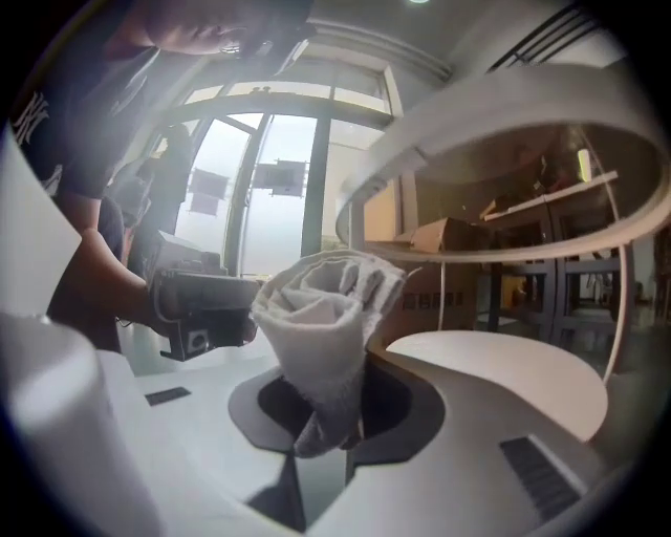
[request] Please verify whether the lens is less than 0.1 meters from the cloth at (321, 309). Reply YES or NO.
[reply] YES
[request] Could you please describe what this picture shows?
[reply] A fisheye view shows a rolled whitish-grey cloth upright at a dark gripper, with a person holding a dark device on the left and a white ring-shaped frame on the right.
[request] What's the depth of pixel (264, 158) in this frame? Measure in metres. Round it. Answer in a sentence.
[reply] Relative to the camera, pixel (264, 158) sits at a depth of 1.4 meters.
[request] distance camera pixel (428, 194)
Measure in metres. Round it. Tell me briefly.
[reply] The photo places pixel (428, 194) at a depth of 1.5 meters.
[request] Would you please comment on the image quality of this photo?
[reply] The photo is hazy and a little soft, with bright windows and dark, distorted fisheye edges.
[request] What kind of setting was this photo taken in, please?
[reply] An indoor room with large windows
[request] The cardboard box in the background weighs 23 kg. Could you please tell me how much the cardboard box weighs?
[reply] 23 kg
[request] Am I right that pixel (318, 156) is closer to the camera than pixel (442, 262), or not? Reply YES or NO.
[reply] NO
